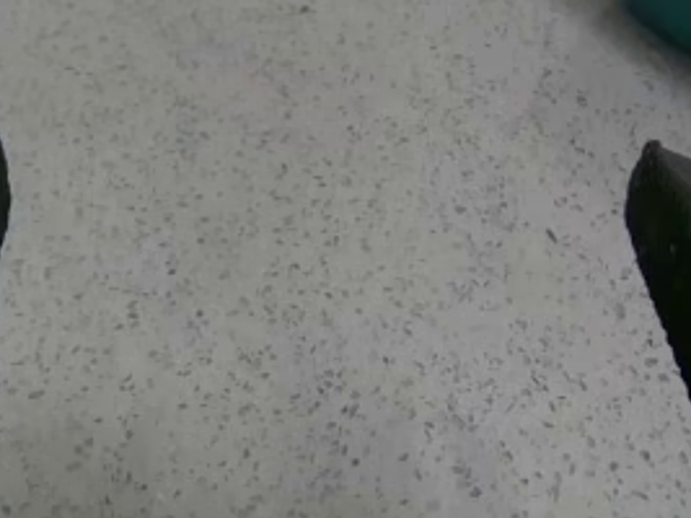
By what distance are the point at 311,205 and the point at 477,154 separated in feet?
0.264

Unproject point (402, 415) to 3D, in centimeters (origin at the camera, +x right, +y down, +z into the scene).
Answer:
(1.8, 5.3, 29.3)

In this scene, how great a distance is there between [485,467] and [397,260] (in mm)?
88

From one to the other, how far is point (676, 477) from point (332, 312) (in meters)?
0.125

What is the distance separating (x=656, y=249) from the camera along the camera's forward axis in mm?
121

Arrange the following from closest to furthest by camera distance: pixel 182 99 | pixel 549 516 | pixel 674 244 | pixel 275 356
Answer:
pixel 674 244, pixel 549 516, pixel 275 356, pixel 182 99

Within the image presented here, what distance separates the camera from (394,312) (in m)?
0.319

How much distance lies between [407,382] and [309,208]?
0.288 feet

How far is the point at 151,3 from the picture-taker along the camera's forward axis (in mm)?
435

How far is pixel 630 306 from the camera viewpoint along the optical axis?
33.0 centimetres

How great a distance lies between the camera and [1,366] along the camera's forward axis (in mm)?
290

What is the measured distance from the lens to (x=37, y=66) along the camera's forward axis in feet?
1.301

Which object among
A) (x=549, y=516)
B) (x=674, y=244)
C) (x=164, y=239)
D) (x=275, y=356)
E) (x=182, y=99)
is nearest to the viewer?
(x=674, y=244)

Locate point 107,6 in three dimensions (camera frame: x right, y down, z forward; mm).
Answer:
(-128, -136, 432)

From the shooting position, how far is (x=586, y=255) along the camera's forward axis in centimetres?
34.5

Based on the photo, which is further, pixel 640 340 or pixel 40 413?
pixel 640 340

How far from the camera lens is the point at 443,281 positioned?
0.331m

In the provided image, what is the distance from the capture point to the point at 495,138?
1.259ft

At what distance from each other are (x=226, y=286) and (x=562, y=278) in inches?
5.11

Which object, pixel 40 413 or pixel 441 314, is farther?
pixel 441 314

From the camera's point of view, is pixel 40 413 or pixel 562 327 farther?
pixel 562 327

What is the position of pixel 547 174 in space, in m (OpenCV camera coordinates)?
(0.085, -0.037, 0.371)

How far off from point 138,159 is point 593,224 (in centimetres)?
19.4
